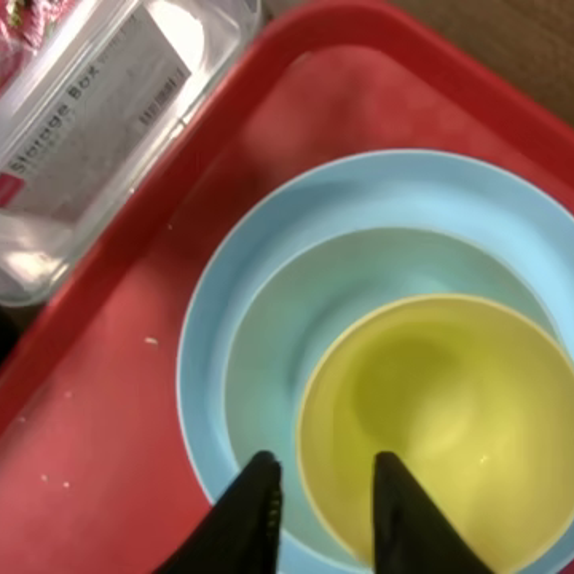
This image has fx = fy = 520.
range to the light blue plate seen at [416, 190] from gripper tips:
157 mm
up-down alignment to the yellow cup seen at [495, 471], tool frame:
down by 40 mm
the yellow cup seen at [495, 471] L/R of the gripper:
right
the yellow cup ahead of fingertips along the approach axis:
42 mm
